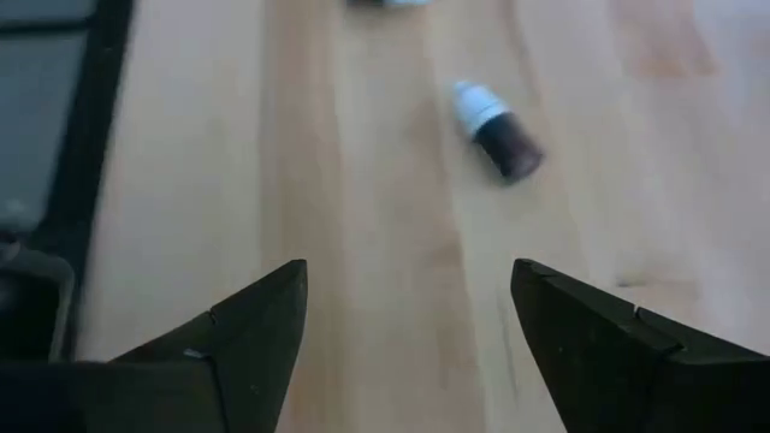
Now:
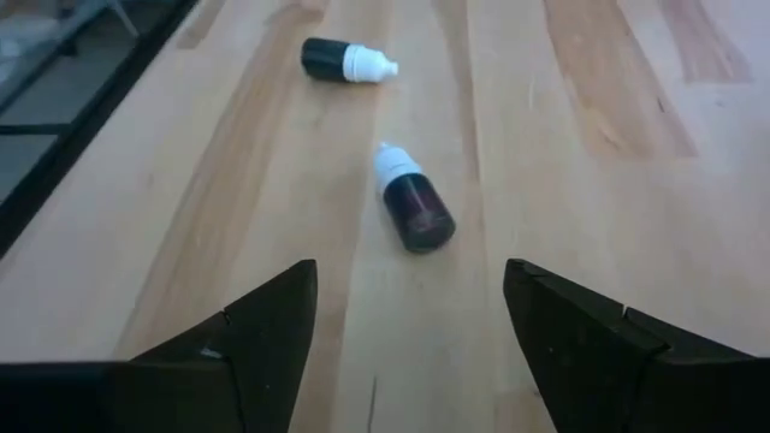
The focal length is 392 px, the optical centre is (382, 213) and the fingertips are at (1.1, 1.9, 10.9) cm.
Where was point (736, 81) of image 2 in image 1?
out of view
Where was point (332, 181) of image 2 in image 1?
[406, 121]
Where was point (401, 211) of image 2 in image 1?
[498, 152]
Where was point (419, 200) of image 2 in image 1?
[515, 140]
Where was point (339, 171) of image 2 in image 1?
[410, 110]
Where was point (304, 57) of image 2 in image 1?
out of view
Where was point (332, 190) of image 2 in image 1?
[409, 131]
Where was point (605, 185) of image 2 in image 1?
[646, 102]
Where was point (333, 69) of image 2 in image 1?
out of view
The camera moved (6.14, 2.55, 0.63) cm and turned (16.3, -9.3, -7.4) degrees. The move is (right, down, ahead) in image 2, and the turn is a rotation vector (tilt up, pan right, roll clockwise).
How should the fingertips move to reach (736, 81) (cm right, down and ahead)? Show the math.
In image 1: out of view, so can't triangulate
Depth by eye ~ 18.0 cm
Right of the camera ~ 16.5 cm
Down from the camera ~ -6.2 cm
From the fingertips = (right, down, depth) - fingertips = (16.5, -6.2, 18.0) - (1.1, 1.9, 10.9) = (15.4, -8.1, 7.1) cm
Would closing now pinch that exact spot? no
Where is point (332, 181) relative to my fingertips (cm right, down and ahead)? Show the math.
In image 1: (406, 121)
Lens distortion: small
Corrected for the turn = (406, 121) rotated by (-16.3, 9.3, 7.4) degrees = (475, 241)
Shift in x = 475 - 332 = 143 px
Pixels from centre = 475 - 382 = 93 px
Depth = (focal length * move right - pixels from centre * move ahead) / shift = (392 * 6.14 - 93 * 0.63) / 143 = (2406.88 - 58.59) / 143 = 2348.29 / 143 = 16.4 cm
Right of the camera = (x - centre x) * depth / focal length = (332 - 382) * 16.4 / 392 = -2.1 cm
Down from the camera = (y - centre y) * depth / focal length = (181 - 213) * 16.4 / 392 = -1.3 cm
From the fingertips = (right, down, depth) - fingertips = (-2.1, -1.3, 16.4) - (1.1, 1.9, 10.9) = (-3.2, -3.2, 5.5) cm
Would closing now pinch that exact spot? no
